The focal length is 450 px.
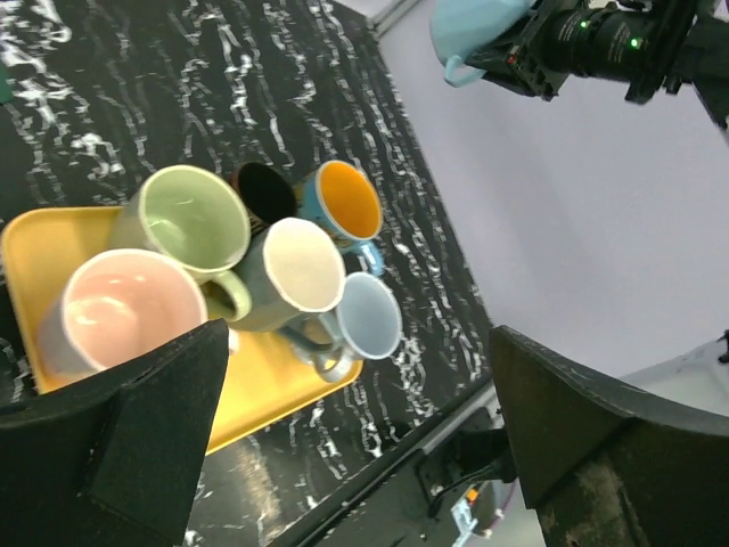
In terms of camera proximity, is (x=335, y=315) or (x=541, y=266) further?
(x=541, y=266)

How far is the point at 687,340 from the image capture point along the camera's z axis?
0.69 meters

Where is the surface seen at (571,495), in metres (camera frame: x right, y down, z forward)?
(0.043, 0.045, 0.092)

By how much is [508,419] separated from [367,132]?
2.123 feet

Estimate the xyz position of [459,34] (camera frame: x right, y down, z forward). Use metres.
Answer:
(0.110, -0.285, 0.516)

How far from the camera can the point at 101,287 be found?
0.33 m

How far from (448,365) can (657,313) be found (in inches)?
13.94

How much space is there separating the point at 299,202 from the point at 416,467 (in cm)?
34.9

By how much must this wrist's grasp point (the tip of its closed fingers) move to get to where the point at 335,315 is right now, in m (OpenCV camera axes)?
(-0.025, 0.014, 0.247)

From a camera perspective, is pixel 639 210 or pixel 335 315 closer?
pixel 335 315

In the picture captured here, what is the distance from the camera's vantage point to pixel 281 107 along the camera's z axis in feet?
1.92

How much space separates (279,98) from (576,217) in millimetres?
518

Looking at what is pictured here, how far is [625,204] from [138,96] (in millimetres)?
696

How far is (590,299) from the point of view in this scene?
0.76 meters

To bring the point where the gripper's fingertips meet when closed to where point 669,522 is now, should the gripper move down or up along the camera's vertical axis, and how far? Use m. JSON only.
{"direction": "down", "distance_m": 0.017}

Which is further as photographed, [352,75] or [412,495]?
[352,75]

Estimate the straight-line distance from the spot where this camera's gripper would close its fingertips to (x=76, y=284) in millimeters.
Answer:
212

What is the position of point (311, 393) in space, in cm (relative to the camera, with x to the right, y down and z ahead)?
(-5.7, 12.2, 46.5)

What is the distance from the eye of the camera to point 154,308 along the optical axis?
0.34 m

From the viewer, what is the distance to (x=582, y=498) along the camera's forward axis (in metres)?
0.09

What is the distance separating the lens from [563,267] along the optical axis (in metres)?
0.78

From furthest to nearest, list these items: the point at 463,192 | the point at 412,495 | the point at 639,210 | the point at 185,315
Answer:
the point at 463,192
the point at 639,210
the point at 412,495
the point at 185,315

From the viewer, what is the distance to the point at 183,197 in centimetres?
36.6

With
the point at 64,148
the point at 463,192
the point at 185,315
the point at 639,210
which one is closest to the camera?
the point at 185,315

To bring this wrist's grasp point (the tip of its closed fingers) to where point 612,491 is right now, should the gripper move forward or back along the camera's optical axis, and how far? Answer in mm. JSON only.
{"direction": "back", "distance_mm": 73}

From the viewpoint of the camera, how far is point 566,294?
785mm

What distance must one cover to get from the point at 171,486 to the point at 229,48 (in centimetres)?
57.6
